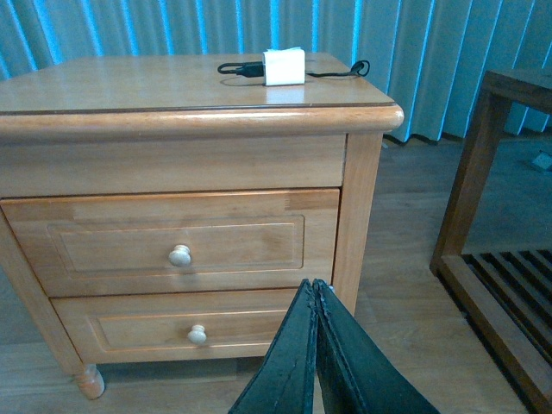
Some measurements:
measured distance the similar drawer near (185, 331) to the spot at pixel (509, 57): 65.9 inches
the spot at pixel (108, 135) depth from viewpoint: 12.7 inches
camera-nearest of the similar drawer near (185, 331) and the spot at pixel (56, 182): the spot at pixel (56, 182)
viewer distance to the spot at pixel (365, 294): 31.3 inches
